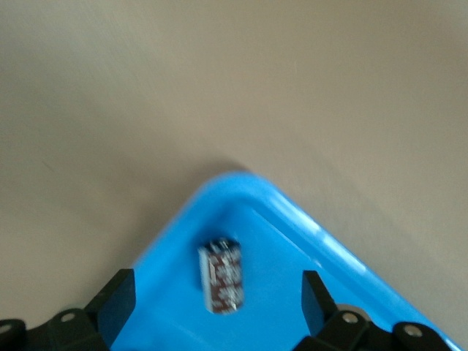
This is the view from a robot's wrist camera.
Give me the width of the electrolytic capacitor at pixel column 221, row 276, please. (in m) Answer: 0.029 metres
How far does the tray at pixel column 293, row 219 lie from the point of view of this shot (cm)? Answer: 18.8 centimetres
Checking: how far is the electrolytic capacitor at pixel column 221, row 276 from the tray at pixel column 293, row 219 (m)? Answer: 0.062 metres
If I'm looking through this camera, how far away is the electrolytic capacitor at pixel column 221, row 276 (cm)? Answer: 19.1 centimetres
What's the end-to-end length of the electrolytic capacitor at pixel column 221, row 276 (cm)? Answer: 5.2 centimetres
